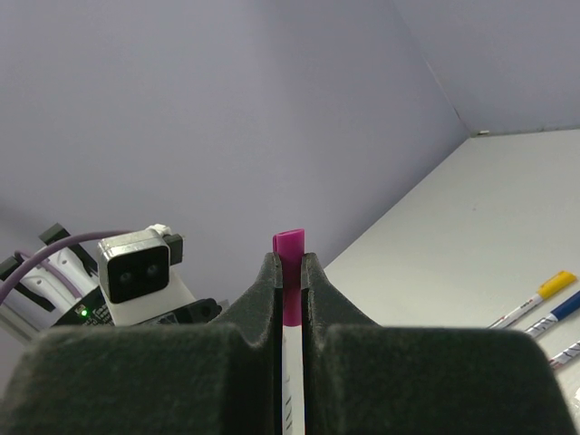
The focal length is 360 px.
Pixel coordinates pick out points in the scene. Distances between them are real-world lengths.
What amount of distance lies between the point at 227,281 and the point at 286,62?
1.603ft

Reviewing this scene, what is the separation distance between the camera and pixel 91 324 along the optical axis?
27.5cm

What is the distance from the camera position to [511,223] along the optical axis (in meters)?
0.526

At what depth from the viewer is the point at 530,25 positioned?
22.76 inches

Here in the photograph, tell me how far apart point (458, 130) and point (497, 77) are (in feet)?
0.593

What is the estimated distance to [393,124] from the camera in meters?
0.826

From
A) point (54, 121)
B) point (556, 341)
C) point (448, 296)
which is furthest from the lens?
point (54, 121)

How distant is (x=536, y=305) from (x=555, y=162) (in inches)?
11.85

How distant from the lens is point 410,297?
21.44 inches

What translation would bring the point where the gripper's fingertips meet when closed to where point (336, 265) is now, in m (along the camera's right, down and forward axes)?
(0.091, 0.081, 0.642)

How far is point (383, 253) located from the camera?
701 millimetres

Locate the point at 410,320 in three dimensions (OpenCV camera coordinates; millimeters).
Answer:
(163, 140, 507)

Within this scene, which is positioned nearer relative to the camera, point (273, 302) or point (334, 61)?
point (273, 302)

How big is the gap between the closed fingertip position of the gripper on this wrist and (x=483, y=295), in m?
0.396

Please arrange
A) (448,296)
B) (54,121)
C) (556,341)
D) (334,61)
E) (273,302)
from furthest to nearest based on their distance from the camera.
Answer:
(334,61)
(54,121)
(448,296)
(556,341)
(273,302)

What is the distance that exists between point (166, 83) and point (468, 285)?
64.3 cm

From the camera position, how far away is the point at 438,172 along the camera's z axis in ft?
2.681

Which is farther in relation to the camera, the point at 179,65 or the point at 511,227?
the point at 179,65

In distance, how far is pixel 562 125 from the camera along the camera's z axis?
2.161 feet

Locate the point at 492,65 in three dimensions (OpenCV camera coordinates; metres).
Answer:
(0.387, -0.308, 0.692)

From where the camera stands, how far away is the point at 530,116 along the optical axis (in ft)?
2.308

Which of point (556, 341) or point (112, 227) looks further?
point (112, 227)

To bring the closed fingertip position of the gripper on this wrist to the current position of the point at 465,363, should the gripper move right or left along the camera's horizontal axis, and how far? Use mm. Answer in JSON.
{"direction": "right", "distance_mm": 17}

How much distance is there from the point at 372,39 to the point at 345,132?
8.31 inches

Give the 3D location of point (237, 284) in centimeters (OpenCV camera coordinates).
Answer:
(-13.0, 13.8, 79.9)

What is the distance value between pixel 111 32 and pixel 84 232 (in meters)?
0.386

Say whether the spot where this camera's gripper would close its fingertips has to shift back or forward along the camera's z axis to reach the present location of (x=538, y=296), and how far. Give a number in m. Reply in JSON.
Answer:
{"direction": "forward", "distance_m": 0.243}
